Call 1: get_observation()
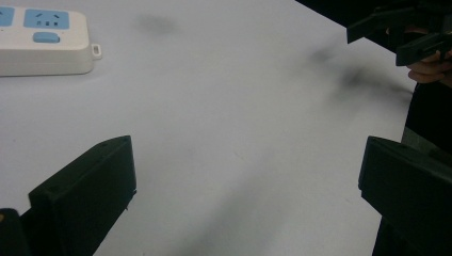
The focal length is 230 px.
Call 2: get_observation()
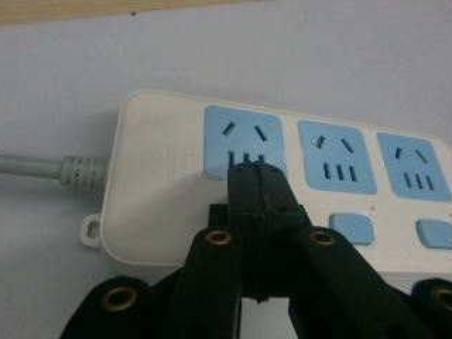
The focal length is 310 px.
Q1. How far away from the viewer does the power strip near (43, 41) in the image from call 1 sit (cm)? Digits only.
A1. 19.7

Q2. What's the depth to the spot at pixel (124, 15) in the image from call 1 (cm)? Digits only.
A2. 31.5

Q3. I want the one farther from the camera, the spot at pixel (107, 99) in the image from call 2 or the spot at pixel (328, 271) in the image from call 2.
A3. spot at pixel (107, 99) in the image from call 2

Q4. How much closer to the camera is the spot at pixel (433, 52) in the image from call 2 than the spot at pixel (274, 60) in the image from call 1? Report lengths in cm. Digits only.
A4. 8.9

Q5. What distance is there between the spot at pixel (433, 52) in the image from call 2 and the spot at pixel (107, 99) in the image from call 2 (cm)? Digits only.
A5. 26.1

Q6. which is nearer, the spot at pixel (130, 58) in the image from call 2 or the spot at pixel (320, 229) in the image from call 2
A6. spot at pixel (320, 229) in the image from call 2

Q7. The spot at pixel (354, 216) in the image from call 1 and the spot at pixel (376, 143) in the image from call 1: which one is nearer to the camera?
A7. spot at pixel (376, 143) in the image from call 1

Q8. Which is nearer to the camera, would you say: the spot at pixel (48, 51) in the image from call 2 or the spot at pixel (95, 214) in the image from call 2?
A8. spot at pixel (95, 214) in the image from call 2

